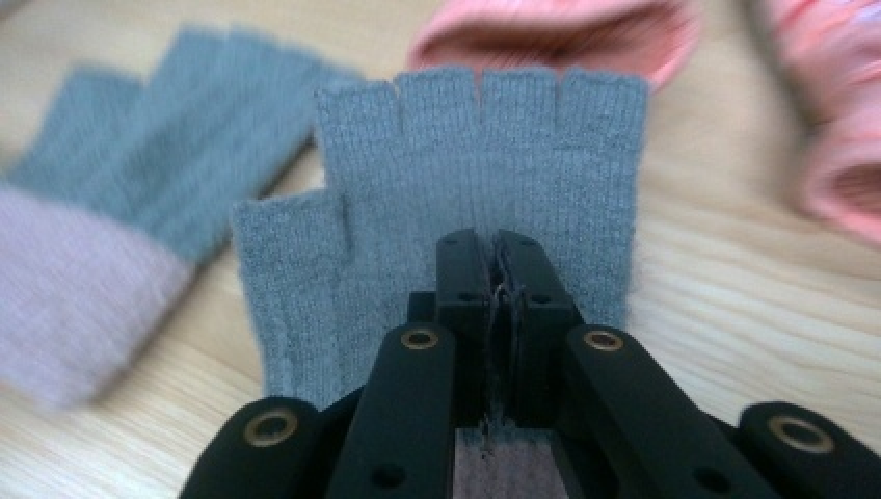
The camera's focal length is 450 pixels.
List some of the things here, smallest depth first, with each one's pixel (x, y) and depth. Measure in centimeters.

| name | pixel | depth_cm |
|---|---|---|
| pink knitted fabric | [79, 290] | 15.2 |
| pink knitted fabric | [653, 40] | 16.1 |
| pink knitted fabric | [830, 48] | 17.5 |

